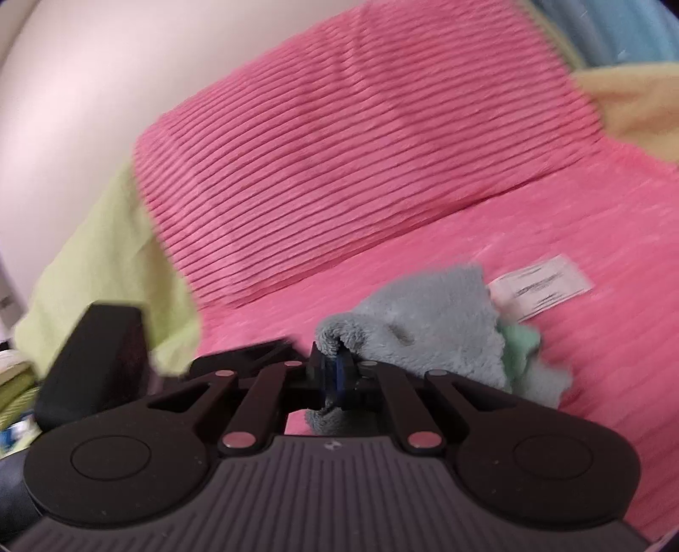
sensor-to-spot at (193, 57) distance (inches): 22.0
3D dist the spot at (174, 293) to the spot at (164, 475) (inches): 22.5
the spot at (174, 293) vs the spot at (459, 396) depth delta (inches): 18.4
the spot at (354, 180) distance from lens (inches): 17.5
closer to viewer the spot at (371, 111) vs the spot at (265, 406): spot at (265, 406)
3D distance between the spot at (193, 57) and the spot at (265, 406) (inches): 32.3
range to the spot at (164, 475) (inches): 1.7
